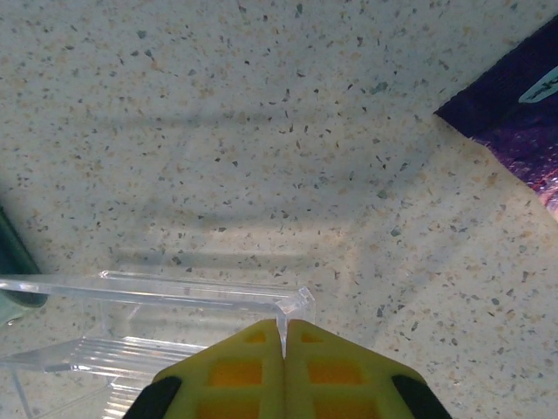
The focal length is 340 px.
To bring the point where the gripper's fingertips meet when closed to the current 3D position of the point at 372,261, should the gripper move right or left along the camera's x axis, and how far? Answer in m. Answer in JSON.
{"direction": "right", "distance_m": 0.039}

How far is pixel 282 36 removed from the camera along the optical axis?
14.4cm

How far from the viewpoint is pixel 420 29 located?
0.443 ft

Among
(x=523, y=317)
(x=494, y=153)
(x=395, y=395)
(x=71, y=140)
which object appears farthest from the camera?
(x=71, y=140)

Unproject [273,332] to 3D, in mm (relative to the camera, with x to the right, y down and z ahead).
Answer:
(-2, 29, 83)

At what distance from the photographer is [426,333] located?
0.15 meters

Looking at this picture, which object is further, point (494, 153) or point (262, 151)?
point (262, 151)

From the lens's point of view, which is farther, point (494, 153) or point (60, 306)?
point (60, 306)

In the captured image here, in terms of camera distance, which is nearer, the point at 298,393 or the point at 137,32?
the point at 298,393

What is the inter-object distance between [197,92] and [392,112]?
0.09m

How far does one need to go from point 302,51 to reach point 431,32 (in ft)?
0.17

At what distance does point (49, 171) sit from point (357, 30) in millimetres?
160

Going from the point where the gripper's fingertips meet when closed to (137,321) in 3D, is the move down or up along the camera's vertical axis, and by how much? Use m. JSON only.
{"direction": "down", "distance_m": 0.021}

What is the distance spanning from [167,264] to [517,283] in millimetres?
156

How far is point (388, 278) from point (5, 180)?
19.7 cm

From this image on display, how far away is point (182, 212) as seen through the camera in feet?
0.53

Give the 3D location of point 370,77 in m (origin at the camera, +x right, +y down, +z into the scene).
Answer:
(0.037, -0.056, 0.140)

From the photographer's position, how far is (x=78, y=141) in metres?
0.17

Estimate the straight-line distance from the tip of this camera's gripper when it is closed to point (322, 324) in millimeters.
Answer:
69

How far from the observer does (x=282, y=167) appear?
15.1 cm

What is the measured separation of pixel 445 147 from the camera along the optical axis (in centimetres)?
13.9

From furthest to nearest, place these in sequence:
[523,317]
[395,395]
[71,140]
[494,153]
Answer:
[71,140] > [523,317] > [494,153] > [395,395]

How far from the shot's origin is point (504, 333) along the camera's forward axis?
0.14m

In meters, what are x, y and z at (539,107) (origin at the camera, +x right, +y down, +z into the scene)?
(0.087, -0.035, 0.114)

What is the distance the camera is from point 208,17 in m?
0.15

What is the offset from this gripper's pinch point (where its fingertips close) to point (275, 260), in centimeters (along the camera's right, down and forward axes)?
(-0.3, -1.3, 6.4)
